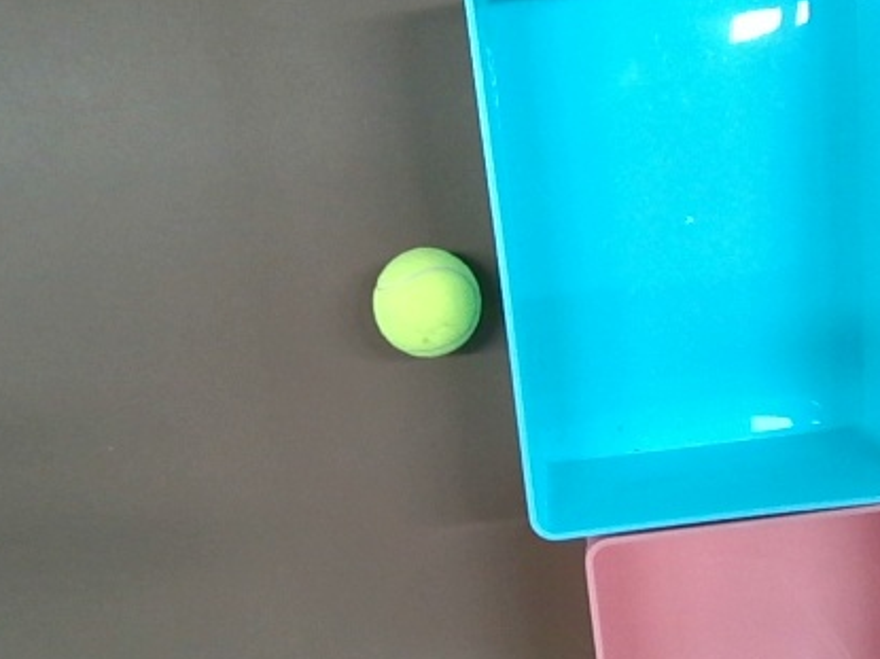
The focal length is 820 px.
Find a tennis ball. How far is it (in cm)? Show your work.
Position in the image: (429, 299)
Edge pixels: (427, 248), (427, 357)
Size in the image = 357 - 248 = 109 px
True size ≈ 6.6 cm
Distance from the camera = focal length * true size / size in the image = 820 * 6.6 / 109 = 49.7 cm
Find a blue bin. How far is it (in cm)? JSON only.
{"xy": [726, 77], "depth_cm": 49.8}
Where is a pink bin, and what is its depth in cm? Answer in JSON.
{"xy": [834, 645], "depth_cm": 59.2}
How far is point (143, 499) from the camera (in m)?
0.587
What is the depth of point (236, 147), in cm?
52.1
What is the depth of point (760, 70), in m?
0.496
